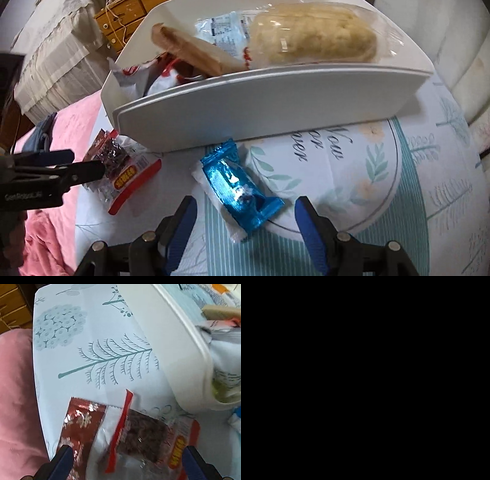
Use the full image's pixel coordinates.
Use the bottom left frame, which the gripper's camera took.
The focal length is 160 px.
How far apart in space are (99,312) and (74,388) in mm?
118

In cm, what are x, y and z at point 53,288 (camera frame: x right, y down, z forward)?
(-12.2, -17.6, 24.6)

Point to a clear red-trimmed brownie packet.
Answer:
(148,442)

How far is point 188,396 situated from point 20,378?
368mm

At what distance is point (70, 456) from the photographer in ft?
0.324

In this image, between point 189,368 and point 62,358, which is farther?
point 62,358

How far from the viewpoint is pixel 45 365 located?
0.180 m

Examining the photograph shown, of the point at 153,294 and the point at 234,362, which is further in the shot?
the point at 153,294

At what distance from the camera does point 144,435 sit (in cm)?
13.2

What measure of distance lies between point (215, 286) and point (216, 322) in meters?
0.224

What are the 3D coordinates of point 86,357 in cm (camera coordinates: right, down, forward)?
(-4.0, -2.8, 18.4)

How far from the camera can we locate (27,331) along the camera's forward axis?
409 millimetres

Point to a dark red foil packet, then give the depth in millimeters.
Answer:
(81, 435), 139 millimeters

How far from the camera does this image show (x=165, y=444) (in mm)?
133

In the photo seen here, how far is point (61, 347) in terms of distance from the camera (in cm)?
19.0

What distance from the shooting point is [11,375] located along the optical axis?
32.7 centimetres

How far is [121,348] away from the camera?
190mm

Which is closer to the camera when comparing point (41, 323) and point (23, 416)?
point (41, 323)

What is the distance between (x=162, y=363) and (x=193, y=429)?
0.252 feet

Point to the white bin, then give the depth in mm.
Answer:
(169,332), 127 mm
